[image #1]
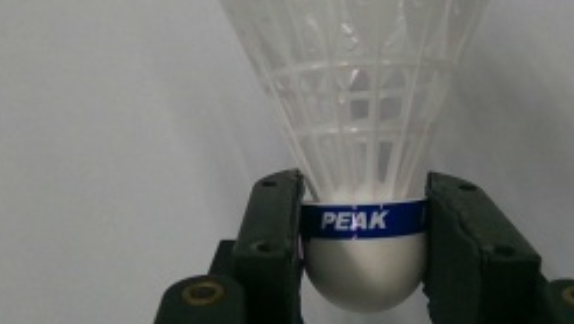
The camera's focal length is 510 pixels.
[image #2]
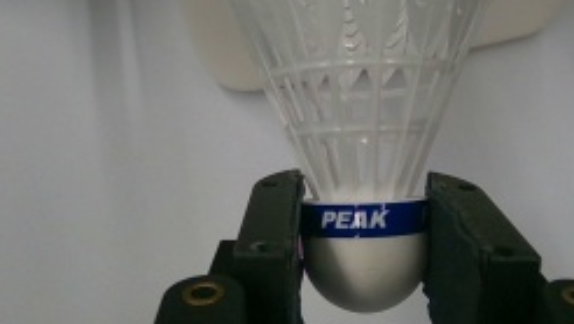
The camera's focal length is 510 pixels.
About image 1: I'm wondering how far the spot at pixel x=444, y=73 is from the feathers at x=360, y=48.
Roughly 1.6 centimeters.
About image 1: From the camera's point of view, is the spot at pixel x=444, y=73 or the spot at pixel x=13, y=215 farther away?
Probably the spot at pixel x=13, y=215.
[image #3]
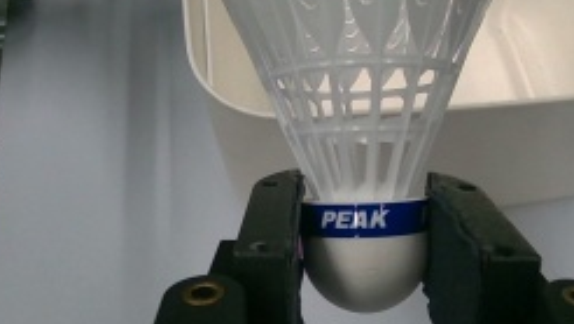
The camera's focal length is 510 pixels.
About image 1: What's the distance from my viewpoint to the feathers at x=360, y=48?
The feathers at x=360, y=48 sits about 8.0 centimeters away.
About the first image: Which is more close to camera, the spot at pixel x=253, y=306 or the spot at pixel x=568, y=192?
The spot at pixel x=253, y=306 is the nearer one.
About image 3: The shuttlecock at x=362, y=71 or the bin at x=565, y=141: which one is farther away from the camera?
The bin is further.
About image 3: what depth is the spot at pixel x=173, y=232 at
Estimated at 32.0 centimeters.
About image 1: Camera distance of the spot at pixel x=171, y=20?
17.6 centimeters, roughly.
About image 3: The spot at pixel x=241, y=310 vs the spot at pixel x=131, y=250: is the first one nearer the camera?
yes
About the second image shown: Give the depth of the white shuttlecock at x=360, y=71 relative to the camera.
The depth is 8.2 centimeters.
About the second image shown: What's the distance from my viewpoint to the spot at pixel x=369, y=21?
The depth is 7.9 centimeters.
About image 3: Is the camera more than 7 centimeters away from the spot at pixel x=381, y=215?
yes
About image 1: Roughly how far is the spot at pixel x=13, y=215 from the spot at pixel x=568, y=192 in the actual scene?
They're about 16.5 centimeters apart.
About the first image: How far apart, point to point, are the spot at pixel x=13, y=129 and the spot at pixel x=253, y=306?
About 13.5 centimeters, straight-line.
